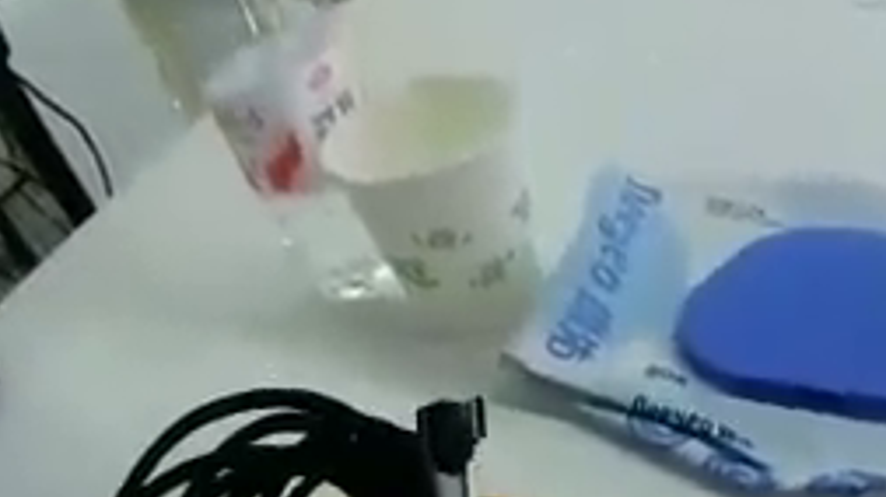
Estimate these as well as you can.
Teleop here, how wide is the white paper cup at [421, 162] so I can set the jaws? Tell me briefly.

About 0.061 m, judging by the image.

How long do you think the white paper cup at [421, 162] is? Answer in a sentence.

I make the white paper cup at [421, 162] about 0.089 m.

